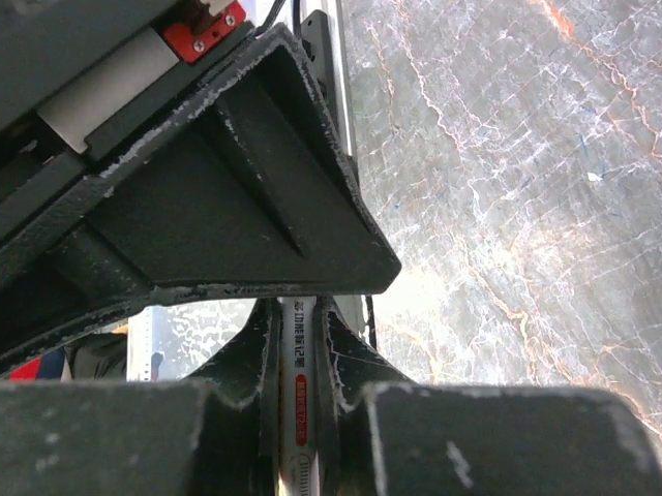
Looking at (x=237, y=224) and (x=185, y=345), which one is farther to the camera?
(x=185, y=345)

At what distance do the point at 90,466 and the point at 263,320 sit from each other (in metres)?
0.08

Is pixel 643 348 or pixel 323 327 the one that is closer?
pixel 323 327

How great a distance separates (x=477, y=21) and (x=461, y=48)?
0.02 meters

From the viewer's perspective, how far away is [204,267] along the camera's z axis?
0.316 ft

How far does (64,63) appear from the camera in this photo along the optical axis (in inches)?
2.69

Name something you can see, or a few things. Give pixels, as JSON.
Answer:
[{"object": "white pen barrel", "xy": [298, 388]}]

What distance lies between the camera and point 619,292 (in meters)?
0.22

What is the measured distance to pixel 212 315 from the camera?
0.52 meters

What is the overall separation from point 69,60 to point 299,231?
0.06 m

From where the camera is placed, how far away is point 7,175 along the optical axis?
0.07m

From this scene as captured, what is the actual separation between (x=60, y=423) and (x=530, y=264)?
9.95 inches

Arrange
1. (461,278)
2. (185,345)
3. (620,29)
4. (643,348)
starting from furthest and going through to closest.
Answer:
(185,345), (461,278), (620,29), (643,348)

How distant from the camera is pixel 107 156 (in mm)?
76

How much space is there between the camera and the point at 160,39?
3.20 inches

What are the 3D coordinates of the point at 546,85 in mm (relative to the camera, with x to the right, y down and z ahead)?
(119, -90, 253)

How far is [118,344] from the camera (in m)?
0.88

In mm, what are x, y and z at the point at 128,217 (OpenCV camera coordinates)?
(-39, -6, 84)
